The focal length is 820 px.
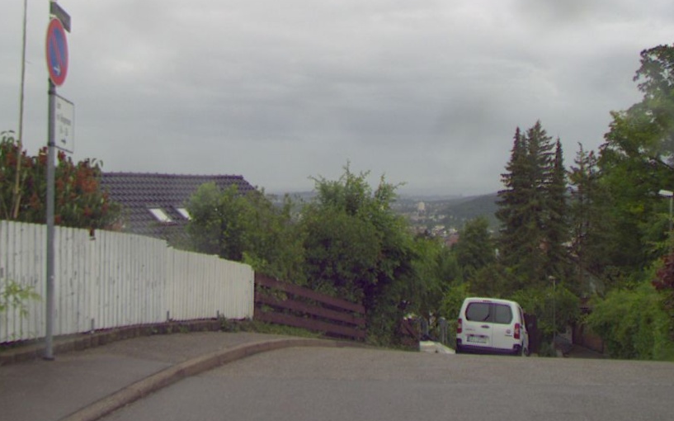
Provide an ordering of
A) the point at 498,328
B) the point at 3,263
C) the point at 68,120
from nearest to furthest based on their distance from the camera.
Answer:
the point at 3,263
the point at 68,120
the point at 498,328

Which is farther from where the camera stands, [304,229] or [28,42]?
[304,229]

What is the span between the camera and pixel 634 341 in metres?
47.1

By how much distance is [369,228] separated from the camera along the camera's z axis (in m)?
19.8

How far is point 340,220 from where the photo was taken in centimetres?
1949

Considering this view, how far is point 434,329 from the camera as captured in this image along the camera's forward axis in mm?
30154

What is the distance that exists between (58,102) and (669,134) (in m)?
77.1

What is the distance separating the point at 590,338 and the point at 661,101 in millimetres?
25206

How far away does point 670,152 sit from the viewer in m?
76.7

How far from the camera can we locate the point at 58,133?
7175mm

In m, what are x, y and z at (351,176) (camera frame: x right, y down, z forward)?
(0.35, -0.90, 22.46)

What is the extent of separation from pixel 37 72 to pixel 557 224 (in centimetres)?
6626

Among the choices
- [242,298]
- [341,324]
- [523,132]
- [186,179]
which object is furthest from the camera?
[523,132]

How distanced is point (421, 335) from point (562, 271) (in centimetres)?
4399

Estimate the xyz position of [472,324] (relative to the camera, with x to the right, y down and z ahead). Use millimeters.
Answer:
(3643, 3004, 23483)

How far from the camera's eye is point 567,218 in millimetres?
68685

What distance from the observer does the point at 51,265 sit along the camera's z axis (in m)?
7.31

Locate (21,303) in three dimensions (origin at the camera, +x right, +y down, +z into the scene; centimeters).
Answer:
(-273, 77, 682)

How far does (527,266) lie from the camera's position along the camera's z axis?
225 feet

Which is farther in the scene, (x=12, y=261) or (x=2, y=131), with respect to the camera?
(x=2, y=131)

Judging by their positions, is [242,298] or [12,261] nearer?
[12,261]

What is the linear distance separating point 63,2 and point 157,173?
2201 centimetres

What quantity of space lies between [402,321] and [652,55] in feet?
217
